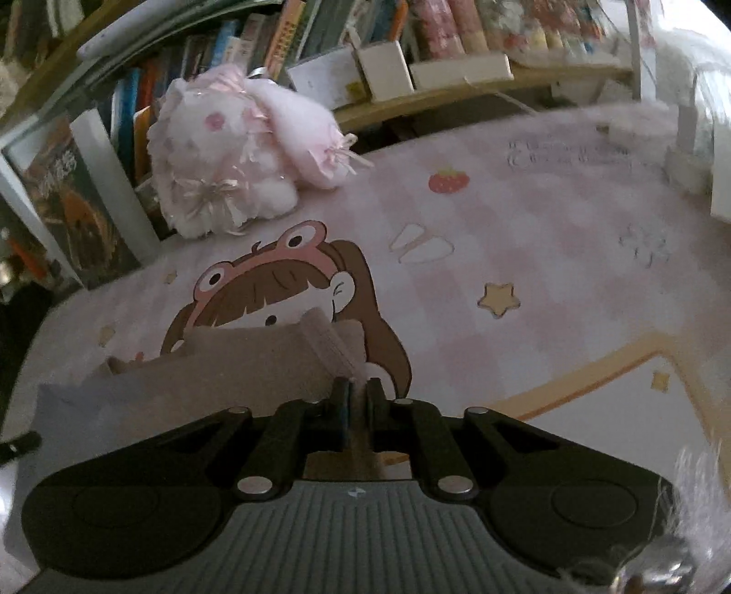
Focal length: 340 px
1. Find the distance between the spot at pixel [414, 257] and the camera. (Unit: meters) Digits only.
0.236
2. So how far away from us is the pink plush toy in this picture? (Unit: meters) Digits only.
0.280
